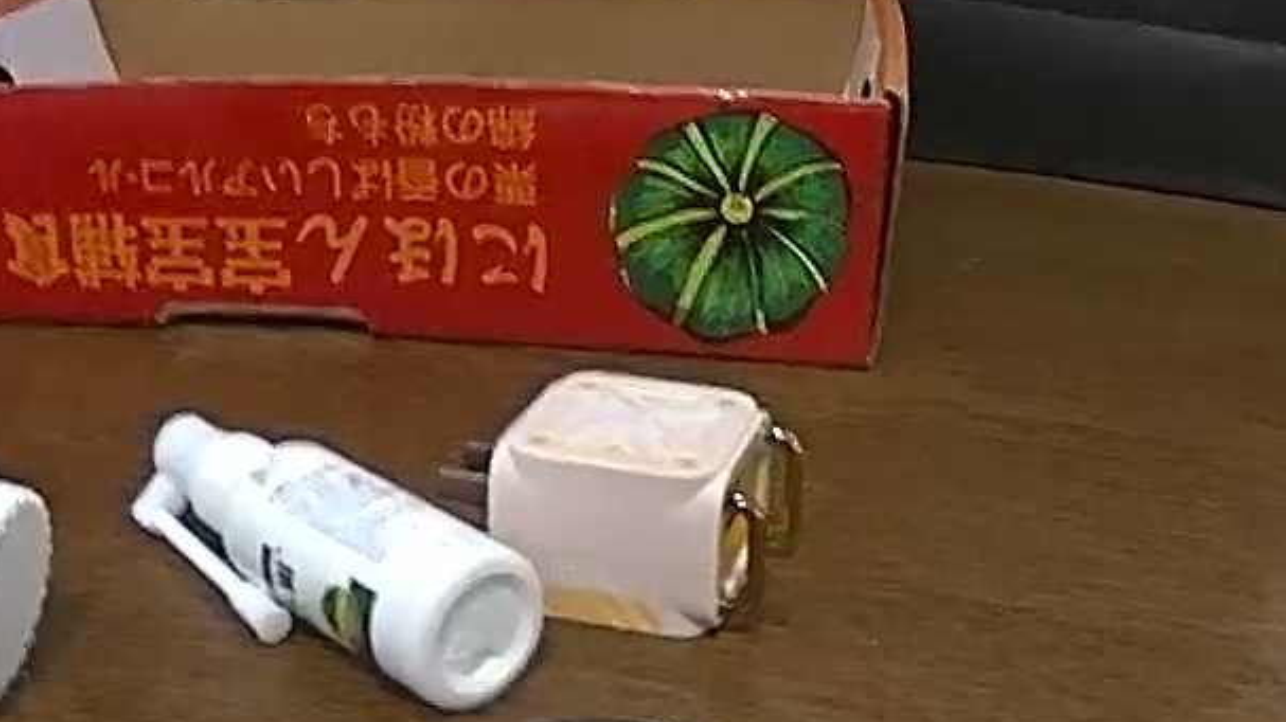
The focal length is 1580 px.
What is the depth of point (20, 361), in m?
0.406
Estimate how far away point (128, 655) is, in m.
0.278
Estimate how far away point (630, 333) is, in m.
0.403
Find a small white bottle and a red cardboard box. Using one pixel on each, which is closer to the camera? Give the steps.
Small white bottle: at (331, 545), depth ≈ 26.5 cm
Red cardboard box: at (437, 153), depth ≈ 38.4 cm
Depths: 26.5 < 38.4
Closer to the camera: small white bottle
